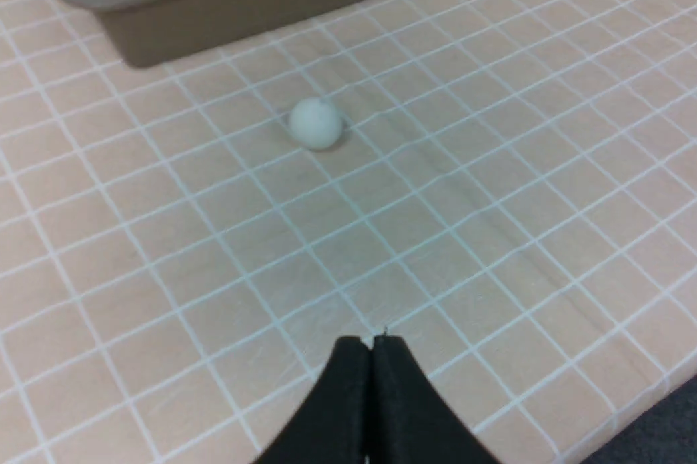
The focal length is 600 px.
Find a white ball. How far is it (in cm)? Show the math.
Position in the image: (314, 116)
Opposite edges: (294, 107), (337, 140)
Size in pixels = √((337 - 294)² + (140 - 107)²) = 54 px
Real size ≈ 3.9 cm
Depth = focal length × real size / size in pixels = 600 × 3.9 / 54 = 43.3 cm
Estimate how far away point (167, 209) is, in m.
0.411
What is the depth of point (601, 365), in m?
0.376
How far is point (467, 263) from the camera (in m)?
0.408
